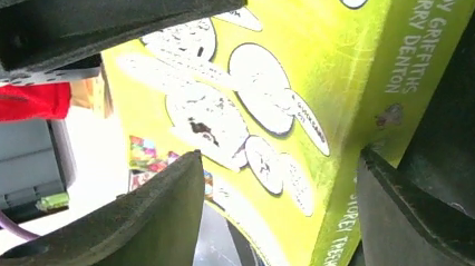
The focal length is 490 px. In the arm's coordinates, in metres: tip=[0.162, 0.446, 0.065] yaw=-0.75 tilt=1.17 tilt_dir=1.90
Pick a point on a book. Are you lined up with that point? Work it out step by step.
Book: pixel (278, 84)
Going straight down, the gripper lands at: (305, 142)
Error right in the image ≈ -0.012 m
Error up in the image ≈ 0.016 m
Image right, in the arm's axes = (cos(yaw), sin(yaw)) = (cos(-0.75), sin(-0.75)) = (0.732, -0.682)
Image up, in the arm's axes = (-sin(yaw), cos(yaw)) = (0.682, 0.732)
Move = error right × image right + error up × image up = -0.012 × (0.732, -0.682) + 0.016 × (0.682, 0.732) = (0.002, 0.020) m
Goal = tip + move = (0.162, 0.446) + (0.002, 0.020) = (0.164, 0.466) m
Distance to move = √(0.002² + 0.020²) = 0.02010 m
Lined up (within 0.02 m)? 0.02010 ≥ 0.02, so no
